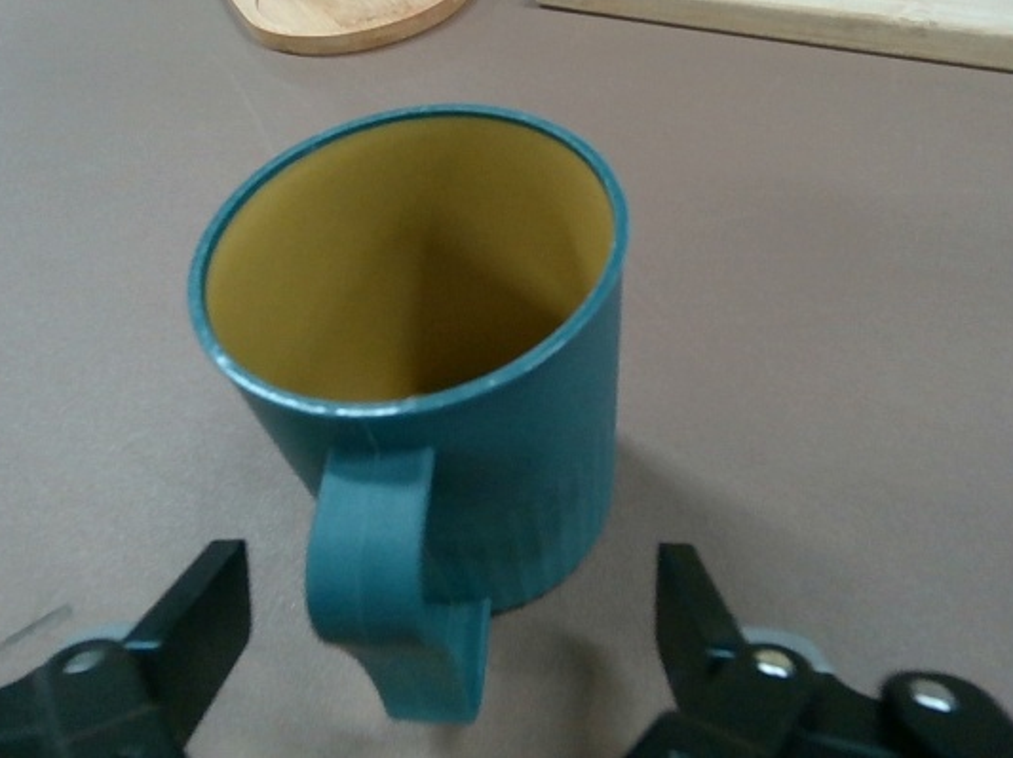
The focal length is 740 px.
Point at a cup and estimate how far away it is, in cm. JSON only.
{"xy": [405, 284], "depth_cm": 18.6}
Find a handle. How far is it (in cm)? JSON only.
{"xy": [422, 652], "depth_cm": 12.1}
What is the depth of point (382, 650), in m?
0.116
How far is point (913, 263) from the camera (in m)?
0.247
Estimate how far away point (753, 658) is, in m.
0.108
